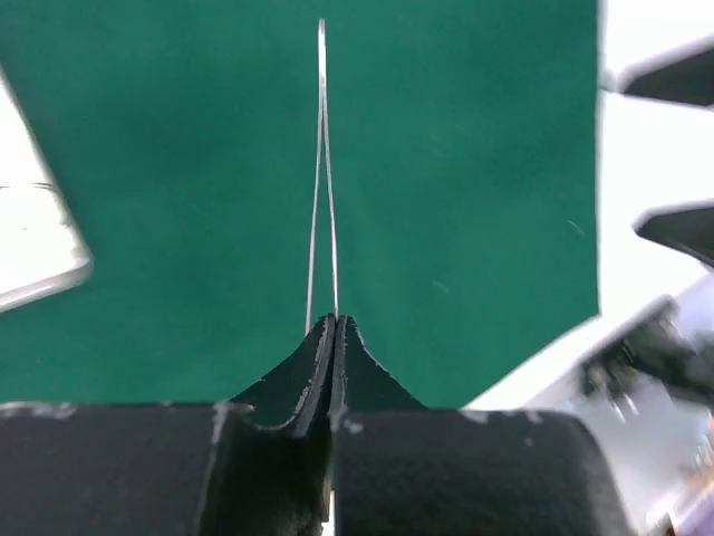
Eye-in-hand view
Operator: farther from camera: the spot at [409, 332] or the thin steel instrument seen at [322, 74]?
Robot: spot at [409, 332]
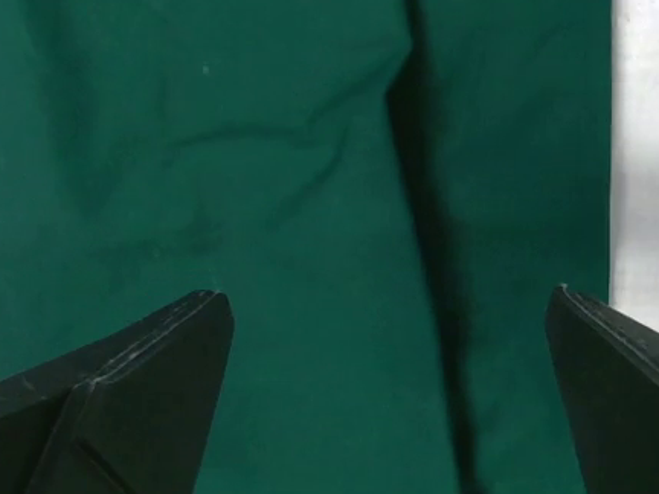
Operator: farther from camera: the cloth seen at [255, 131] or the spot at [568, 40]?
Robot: cloth seen at [255, 131]
